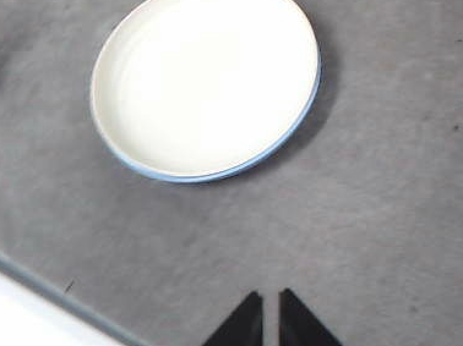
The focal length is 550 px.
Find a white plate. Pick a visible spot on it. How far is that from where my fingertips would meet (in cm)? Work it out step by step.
Where the fingertips would meet: at (272, 308), depth: about 12.3 cm
White plate: at (205, 73), depth: about 50.7 cm
Forward = object depth - fingertip depth = 50.7 - 12.3 = 38.4 cm
Right of the fingertips: about -5.9 cm
Down from the fingertips: about -12.4 cm
Distance = sqrt(forward^2 + right^2 + down^2) = sqrt(38.4^2 + (-5.9)^2 + (-12.4)^2) = 40.8 cm
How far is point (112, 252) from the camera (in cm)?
45.3
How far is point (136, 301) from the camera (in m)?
0.427
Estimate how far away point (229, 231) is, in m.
0.438
